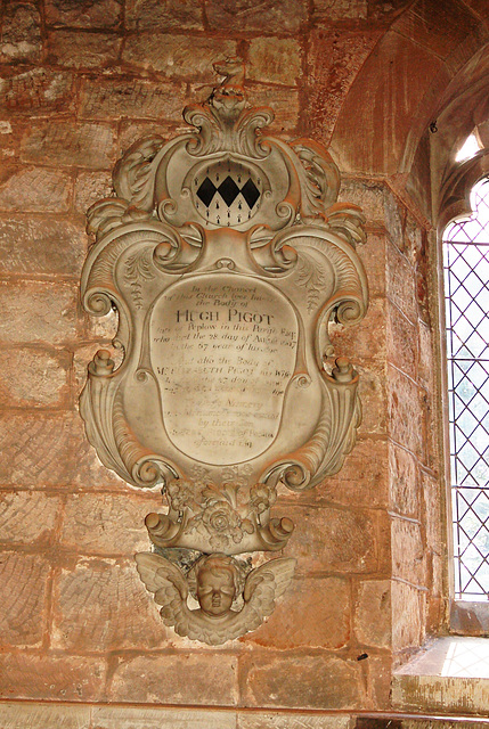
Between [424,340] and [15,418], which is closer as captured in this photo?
[15,418]

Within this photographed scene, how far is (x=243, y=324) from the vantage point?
2979 millimetres

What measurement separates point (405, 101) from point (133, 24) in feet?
3.71

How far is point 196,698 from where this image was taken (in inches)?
111

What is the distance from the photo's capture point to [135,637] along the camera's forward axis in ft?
9.41

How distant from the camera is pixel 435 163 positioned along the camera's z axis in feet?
13.3

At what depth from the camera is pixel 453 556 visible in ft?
12.1

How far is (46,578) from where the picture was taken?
9.54 ft

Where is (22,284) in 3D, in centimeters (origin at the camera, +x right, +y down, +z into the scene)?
(-81, -29, 320)

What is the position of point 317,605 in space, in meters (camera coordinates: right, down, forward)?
(0.24, 0.80, 2.92)

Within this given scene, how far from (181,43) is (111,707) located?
248 cm

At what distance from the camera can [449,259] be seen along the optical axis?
13.6 ft

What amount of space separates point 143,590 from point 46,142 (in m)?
1.71

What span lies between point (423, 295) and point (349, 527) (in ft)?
4.21

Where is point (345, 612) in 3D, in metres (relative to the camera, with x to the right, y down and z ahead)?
(0.34, 0.83, 2.92)

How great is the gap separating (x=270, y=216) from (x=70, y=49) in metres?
1.12

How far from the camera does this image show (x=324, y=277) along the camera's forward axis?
310 cm

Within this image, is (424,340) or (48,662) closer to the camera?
(48,662)

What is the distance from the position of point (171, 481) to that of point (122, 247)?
2.77ft

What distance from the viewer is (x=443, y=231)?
4.15m
